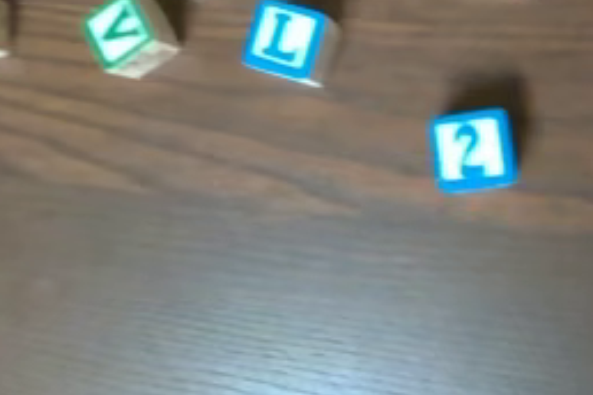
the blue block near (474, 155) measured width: 3.1 cm
